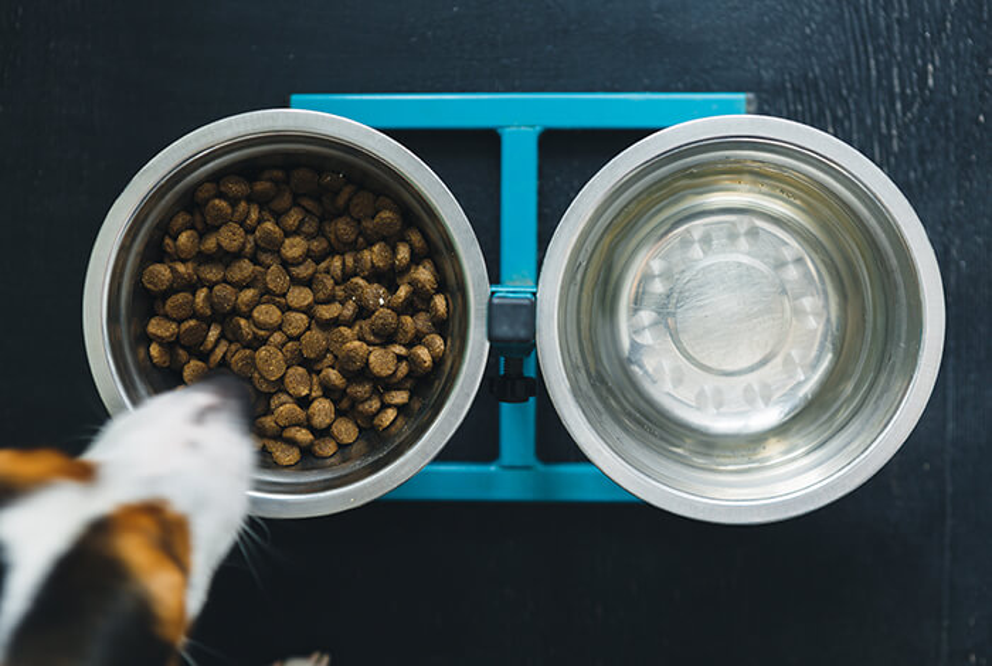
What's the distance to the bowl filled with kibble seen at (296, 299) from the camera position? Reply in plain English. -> 534 millimeters, roughly.
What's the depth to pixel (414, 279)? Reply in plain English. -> That's 525 millimeters.
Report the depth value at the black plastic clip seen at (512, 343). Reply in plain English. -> Roughly 477 millimeters from the viewpoint.
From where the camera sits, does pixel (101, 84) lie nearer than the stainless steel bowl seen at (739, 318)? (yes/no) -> No.
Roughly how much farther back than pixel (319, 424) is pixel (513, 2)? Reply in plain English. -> Looks like 84 millimeters.
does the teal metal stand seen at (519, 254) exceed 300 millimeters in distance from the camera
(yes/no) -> Yes.
